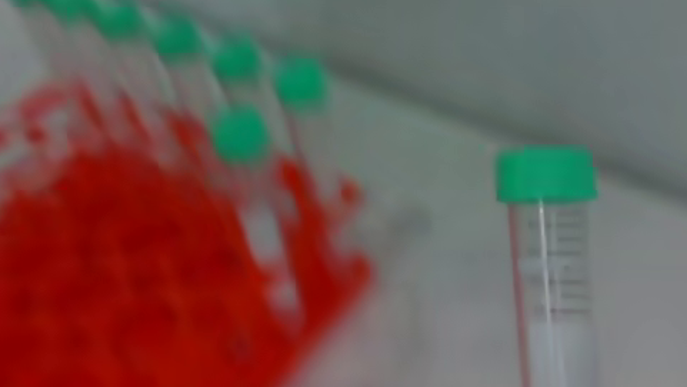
In the picture, does the path from the green cap at <237, 129> to the test tube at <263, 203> go down or up? Down
width of the green cap at <237, 129> more than 5 centimetres? Answer yes or no. No
